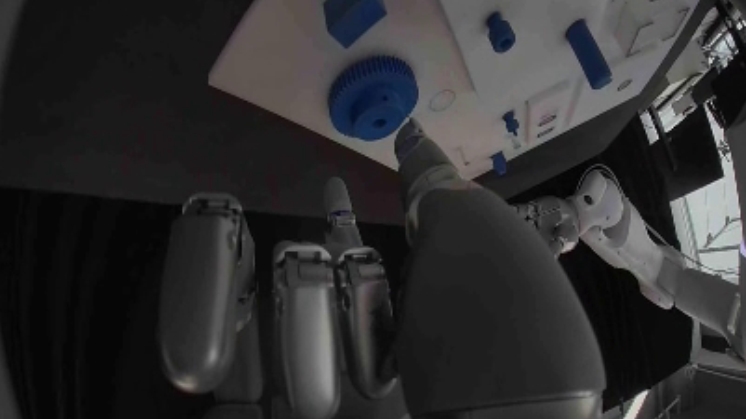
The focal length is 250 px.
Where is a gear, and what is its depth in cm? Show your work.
Location: (374, 99)
Edges: (338, 132), (406, 63)
Span in the image = √((406 − 338)² + (132 − 63)²) = 97 px
Real span ≈ 5.8 cm
Distance from the camera = focal length × real span / span in the image = 250 × 5.8 / 97 = 14.9 cm
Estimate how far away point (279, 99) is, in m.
0.14
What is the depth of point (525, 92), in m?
0.21
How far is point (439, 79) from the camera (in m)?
0.17
